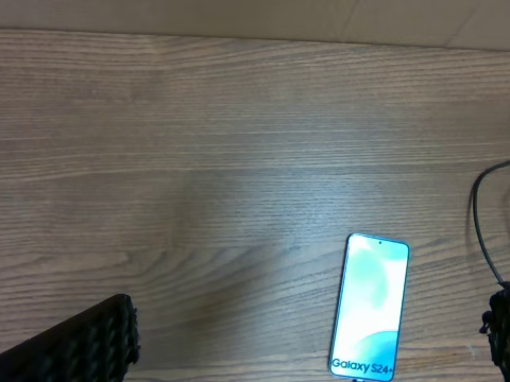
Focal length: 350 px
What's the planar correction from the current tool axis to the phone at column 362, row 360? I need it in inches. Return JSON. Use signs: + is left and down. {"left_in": -2.6, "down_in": 10.4}
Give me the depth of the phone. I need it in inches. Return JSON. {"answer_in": 15.1}
